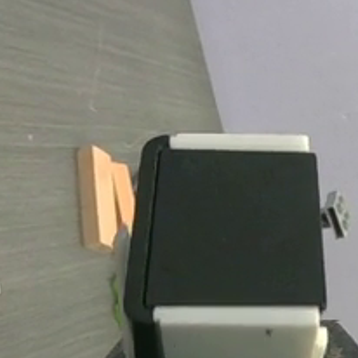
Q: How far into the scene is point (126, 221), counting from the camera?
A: Point (126, 221) sits 569 millimetres from the camera.
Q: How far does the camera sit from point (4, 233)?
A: The distance between the lens and point (4, 233) is 460 millimetres.
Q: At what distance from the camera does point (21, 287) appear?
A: The z-distance from the camera to point (21, 287) is 461 millimetres.
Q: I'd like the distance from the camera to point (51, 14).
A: The estimated depth of point (51, 14) from the camera is 587 millimetres.
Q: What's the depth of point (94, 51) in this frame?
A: The range from the camera to point (94, 51) is 631 millimetres.
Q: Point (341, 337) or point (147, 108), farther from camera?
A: Of point (341, 337) and point (147, 108), the one sitting further away is point (147, 108).
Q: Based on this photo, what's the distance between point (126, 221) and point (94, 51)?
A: The Euclidean distance from point (126, 221) to point (94, 51) measures 152 millimetres.
